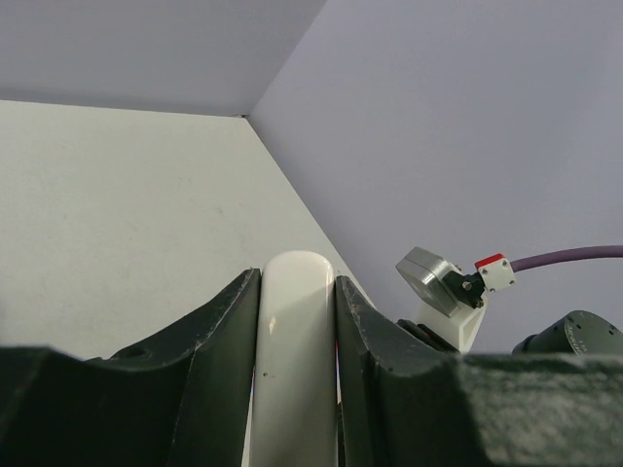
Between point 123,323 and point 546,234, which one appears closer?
point 123,323

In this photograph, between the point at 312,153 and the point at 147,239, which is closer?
the point at 147,239

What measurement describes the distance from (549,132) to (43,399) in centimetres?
72.4

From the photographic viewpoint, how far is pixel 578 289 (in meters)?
0.627

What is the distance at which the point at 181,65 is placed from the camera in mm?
701

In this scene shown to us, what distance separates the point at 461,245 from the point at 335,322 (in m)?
0.653

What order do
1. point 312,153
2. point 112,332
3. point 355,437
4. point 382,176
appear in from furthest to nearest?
point 312,153 → point 382,176 → point 112,332 → point 355,437

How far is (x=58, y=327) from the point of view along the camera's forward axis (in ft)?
1.403

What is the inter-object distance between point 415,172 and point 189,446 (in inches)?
28.80

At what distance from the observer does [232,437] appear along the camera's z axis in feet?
0.339

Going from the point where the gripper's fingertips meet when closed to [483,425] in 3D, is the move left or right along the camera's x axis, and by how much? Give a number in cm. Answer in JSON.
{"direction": "right", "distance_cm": 1.9}

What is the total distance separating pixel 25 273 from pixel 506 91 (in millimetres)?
740

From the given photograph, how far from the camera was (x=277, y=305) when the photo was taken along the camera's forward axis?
0.431 feet

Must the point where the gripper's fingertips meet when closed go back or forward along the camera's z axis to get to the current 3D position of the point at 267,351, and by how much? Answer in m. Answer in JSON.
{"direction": "back", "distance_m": 0.023}

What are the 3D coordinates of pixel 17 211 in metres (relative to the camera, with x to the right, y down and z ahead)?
(-0.365, -0.033, 0.472)

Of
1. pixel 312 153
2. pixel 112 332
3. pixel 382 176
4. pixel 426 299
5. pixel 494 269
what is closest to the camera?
pixel 494 269

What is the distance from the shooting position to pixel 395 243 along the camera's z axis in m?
0.797

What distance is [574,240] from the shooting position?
24.13 inches

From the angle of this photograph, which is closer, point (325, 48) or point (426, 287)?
point (426, 287)

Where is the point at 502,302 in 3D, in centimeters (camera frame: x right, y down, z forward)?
(35.7, 11.9, 70.2)

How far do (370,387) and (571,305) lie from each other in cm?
72.5

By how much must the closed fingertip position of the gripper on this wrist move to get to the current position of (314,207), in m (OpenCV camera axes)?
(0.018, -0.087, 0.747)

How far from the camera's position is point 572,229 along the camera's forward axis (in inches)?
24.10

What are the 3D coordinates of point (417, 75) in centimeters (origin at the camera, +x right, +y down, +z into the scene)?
(20.0, -30.2, 70.7)

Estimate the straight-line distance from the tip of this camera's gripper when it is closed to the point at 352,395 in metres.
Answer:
0.069

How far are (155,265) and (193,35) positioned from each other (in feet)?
1.333

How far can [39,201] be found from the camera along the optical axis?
49.6cm
